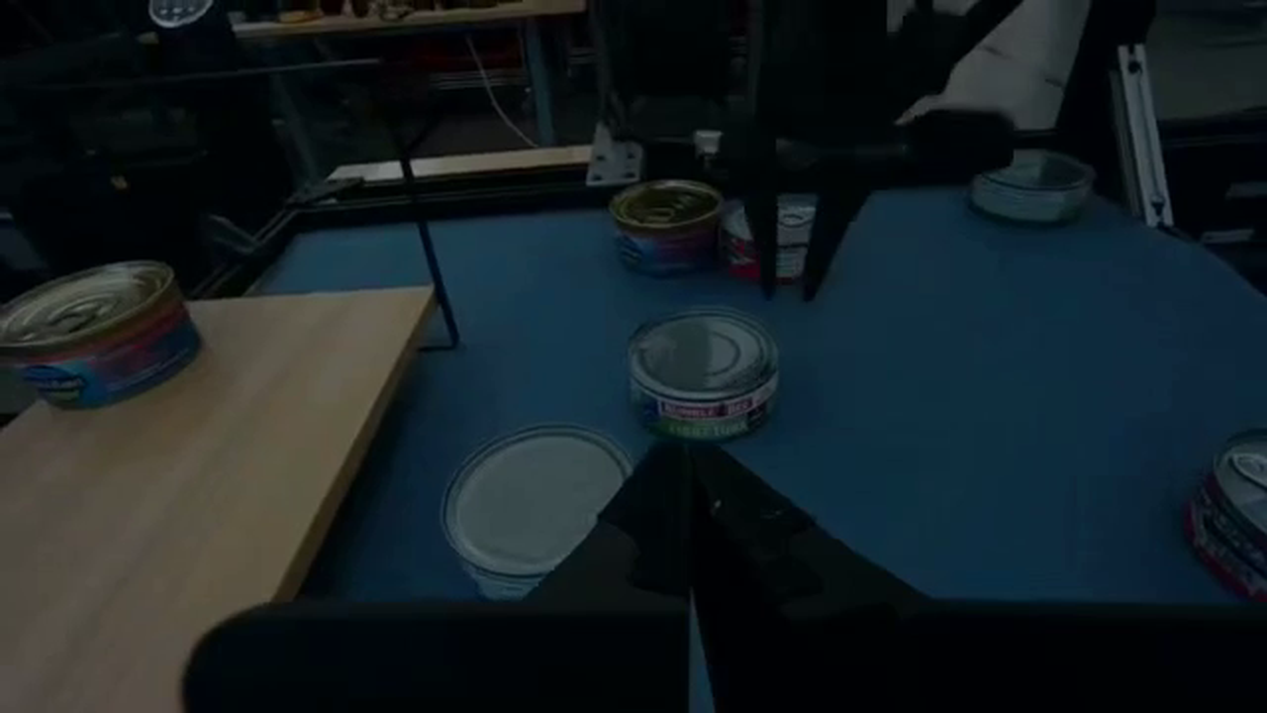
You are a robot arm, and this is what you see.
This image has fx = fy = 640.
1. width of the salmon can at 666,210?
Approximately 7.3 cm
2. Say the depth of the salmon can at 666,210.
Approximately 50.1 cm
